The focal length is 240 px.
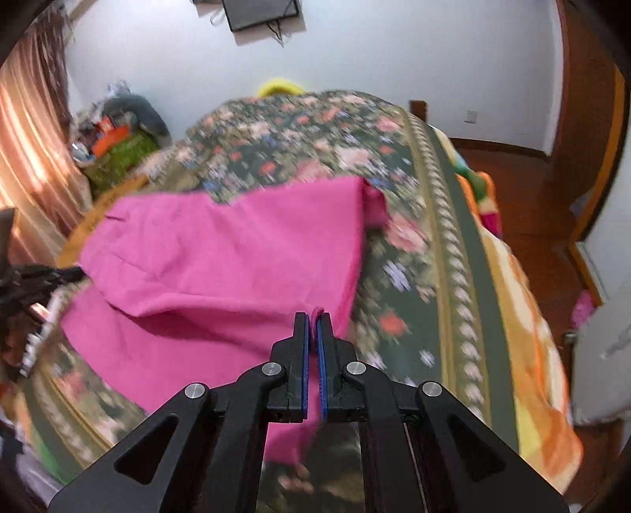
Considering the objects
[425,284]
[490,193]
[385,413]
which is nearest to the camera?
[385,413]

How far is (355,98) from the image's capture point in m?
0.494

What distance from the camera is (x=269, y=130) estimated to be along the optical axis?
1.849 ft

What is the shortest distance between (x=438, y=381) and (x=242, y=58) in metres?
1.655

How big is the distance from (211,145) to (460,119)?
5.137ft

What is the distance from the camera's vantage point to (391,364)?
166 millimetres

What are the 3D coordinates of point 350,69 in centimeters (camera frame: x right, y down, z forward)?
(24.2, -112.0, 108.6)

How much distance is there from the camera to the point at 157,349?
6.88 inches

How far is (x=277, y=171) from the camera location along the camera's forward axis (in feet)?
1.168

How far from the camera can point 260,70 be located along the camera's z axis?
3.655ft

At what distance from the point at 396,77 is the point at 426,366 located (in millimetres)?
1564

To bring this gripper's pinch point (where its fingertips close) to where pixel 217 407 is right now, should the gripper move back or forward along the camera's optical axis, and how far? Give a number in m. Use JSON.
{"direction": "back", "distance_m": 0.066}

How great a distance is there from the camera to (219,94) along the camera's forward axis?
1.227m

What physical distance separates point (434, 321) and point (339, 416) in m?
0.155

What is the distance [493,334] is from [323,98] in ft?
2.229

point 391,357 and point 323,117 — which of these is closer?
point 391,357

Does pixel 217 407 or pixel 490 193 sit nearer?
pixel 217 407

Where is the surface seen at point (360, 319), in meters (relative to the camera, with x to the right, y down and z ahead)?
(0.043, 0.047, 0.194)

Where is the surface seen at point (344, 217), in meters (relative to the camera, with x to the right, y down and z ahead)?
(0.030, -0.037, 0.203)

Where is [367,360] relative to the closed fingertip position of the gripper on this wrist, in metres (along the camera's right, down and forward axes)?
(0.044, 0.039, 0.042)

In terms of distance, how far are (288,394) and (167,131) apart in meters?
1.972

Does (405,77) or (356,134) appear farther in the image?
(405,77)

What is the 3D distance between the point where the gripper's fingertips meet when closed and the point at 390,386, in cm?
6.8

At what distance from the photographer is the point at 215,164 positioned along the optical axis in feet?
1.273

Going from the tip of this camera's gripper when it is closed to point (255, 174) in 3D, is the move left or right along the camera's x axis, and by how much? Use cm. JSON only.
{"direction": "left", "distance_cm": 8.6}

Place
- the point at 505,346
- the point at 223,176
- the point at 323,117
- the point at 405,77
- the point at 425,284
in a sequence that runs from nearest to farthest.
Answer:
the point at 505,346, the point at 425,284, the point at 223,176, the point at 323,117, the point at 405,77

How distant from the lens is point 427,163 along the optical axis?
12.41 inches
